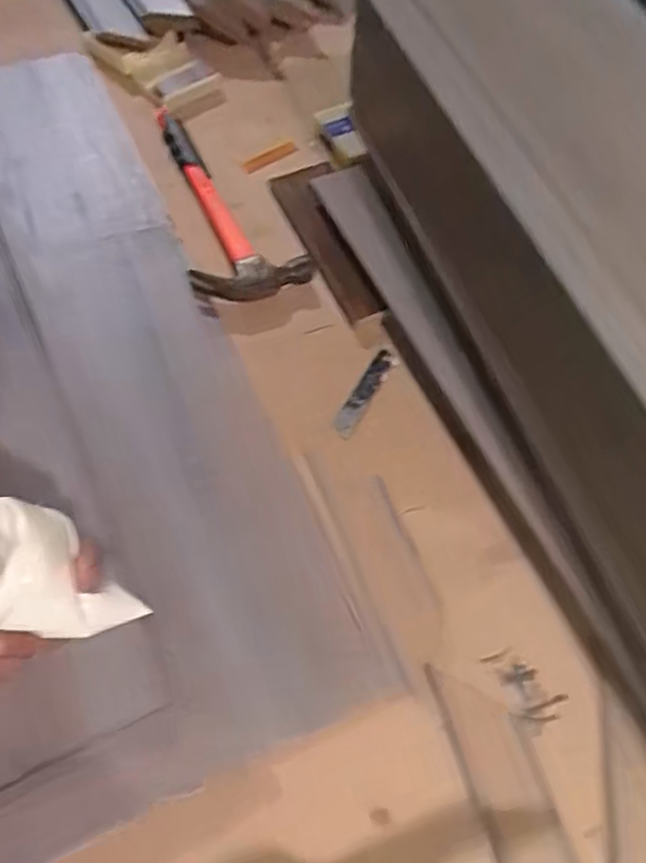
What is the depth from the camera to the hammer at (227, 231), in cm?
63.8
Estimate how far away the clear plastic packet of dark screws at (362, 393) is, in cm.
56.0
